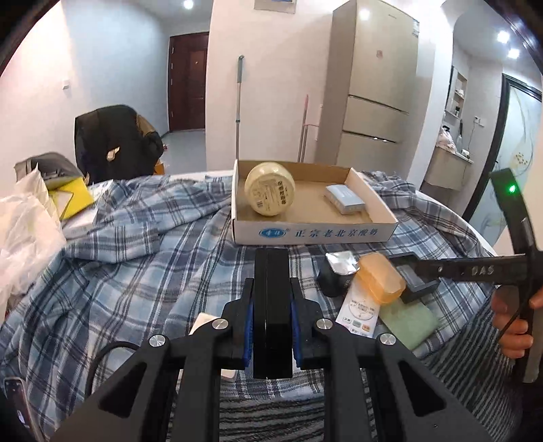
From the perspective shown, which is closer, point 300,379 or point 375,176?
point 300,379

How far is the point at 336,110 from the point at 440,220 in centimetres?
121.0

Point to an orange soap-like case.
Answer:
[382,277]

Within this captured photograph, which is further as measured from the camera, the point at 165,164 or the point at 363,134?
the point at 165,164

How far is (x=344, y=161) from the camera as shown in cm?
131.9

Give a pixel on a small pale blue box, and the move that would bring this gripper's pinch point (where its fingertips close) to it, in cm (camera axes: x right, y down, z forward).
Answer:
(344, 199), offset (12.7, -8.6, 21.0)

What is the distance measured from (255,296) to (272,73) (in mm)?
1695

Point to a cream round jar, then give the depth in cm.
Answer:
(270, 189), 27.7 cm

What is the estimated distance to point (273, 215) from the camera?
0.998 feet

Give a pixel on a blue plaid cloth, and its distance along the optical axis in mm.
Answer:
[136,258], 224 mm

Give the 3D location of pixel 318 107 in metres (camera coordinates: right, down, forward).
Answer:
(0.386, -0.993, 1.472)

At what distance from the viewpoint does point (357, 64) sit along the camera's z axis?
0.888 m

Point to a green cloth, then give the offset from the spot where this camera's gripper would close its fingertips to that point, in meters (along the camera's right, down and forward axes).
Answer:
(407,323), offset (0.147, 0.066, 0.042)

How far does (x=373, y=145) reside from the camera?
4.077ft

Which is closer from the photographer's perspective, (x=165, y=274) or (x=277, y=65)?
(x=165, y=274)

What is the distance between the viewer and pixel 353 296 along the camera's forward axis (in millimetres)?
193

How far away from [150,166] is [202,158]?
130.9cm

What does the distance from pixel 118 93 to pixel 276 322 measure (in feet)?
9.567

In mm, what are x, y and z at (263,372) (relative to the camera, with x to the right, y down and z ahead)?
(-4, 65, 79)

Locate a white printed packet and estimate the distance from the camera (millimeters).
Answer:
(360, 311), 179 millimeters

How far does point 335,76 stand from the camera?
1.140 metres

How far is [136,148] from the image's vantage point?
3.504ft

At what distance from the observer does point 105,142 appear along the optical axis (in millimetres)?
932
